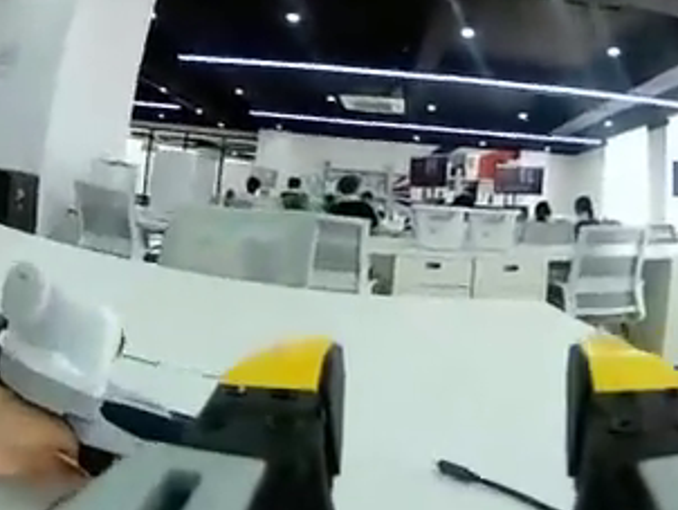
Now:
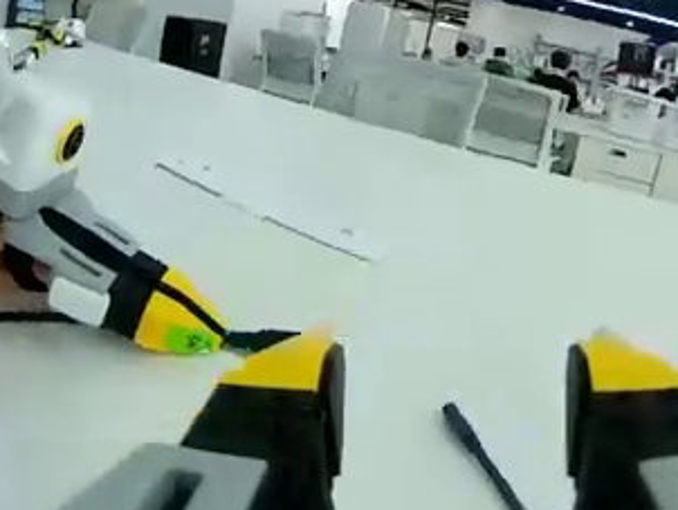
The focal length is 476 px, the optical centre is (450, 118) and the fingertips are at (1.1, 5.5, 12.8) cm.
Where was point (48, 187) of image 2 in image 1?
[104, 385]
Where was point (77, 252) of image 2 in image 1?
[127, 434]
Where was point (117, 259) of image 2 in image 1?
[160, 425]
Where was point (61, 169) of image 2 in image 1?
[110, 367]
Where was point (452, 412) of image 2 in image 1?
[451, 463]
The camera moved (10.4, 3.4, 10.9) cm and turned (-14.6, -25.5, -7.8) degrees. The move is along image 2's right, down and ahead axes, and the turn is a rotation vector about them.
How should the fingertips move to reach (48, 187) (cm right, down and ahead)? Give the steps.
Same point in image 1: (104, 385)
Lens distortion: noticeable, but triangulation still works here
Corrected for the turn = (104, 385) rotated by (14.6, 25.5, 7.8) degrees = (360, 186)
Disparity in x = 360 − 48 = 312 px
Pixels from centre = 360 − 450 = -90 px
Depth = (focal length × move right − pixels from centre × move ahead) / disparity = (476 × 10.4 − (-90) × 10.9) / 312 = (4950.4 − (-981)) / 312 = 5931.4 / 312 = 19.0 cm
Right of the camera ≈ -22.2 cm
Down from the camera ≈ 3.8 cm
From the fingertips = (right, down, depth) − fingertips = (-22.2, 3.8, 19.0) − (1.1, 5.5, 12.8) = (-23.3, -1.7, 6.2) cm
If I closed now, would that point be between the fingertips? no
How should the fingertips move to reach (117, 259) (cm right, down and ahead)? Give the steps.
Same point in image 1: (160, 425)
Lens distortion: noticeable, but triangulation still works here
Corrected for the turn = (160, 425) rotated by (14.6, 25.5, 7.8) degrees = (394, 225)
Disparity in x = 394 − 117 = 277 px
Pixels from centre = 394 − 450 = -56 px
Depth = (focal length × move right − pixels from centre × move ahead) / disparity = (476 × 10.4 − (-56) × 10.9) / 277 = (4950.4 − (-610.4)) / 277 = 5560.8 / 277 = 20.1 cm
Right of the camera ≈ -17.8 cm
Down from the camera ≈ 7.5 cm
From the fingertips = (right, down, depth) − fingertips = (-17.8, 7.5, 20.1) − (1.1, 5.5, 12.8) = (-18.9, 2.0, 7.3) cm
If I closed now, would that point be between the fingertips? no
